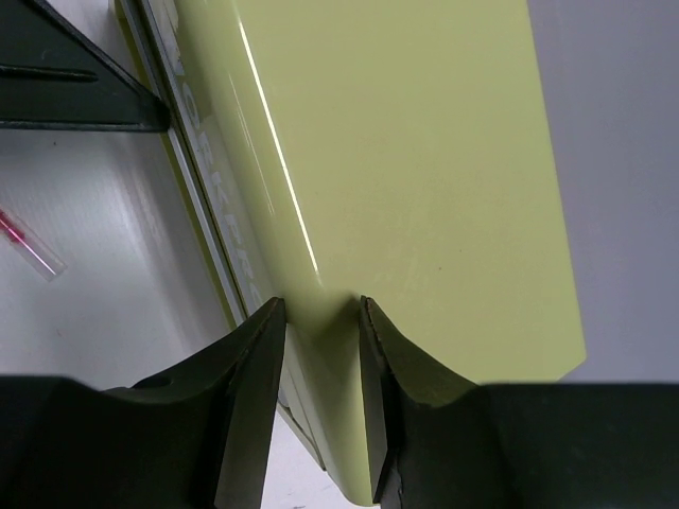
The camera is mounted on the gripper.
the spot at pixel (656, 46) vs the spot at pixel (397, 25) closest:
The spot at pixel (397, 25)
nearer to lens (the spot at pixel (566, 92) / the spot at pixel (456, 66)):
The spot at pixel (456, 66)
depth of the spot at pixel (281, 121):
0.134 m
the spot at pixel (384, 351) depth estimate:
0.095 m
